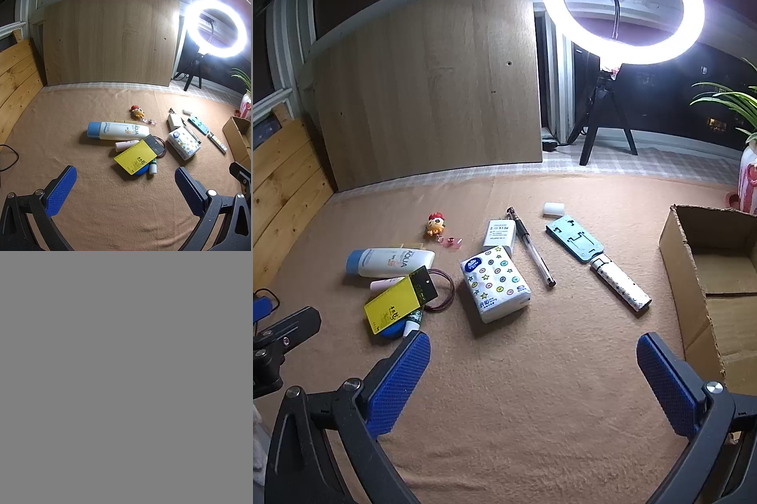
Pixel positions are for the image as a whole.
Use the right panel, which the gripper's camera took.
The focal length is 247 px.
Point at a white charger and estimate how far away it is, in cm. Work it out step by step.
Location: (499, 232)
Edges: (485, 233), (515, 238)
Size in the image = √((515 − 485)² + (238 − 233)²) = 30 px
Physical size ≈ 3.8 cm
Depth = focal length × physical size ÷ size in the image = 247 × 3.8 ÷ 30 = 31.3 cm
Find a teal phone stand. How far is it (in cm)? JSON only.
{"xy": [574, 240], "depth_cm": 30.8}
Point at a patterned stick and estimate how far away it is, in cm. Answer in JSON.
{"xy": [619, 283], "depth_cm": 25.5}
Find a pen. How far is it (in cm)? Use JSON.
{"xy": [533, 249], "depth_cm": 30.2}
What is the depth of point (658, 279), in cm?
26.6
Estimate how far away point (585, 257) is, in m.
0.290
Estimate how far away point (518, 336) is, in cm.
23.6
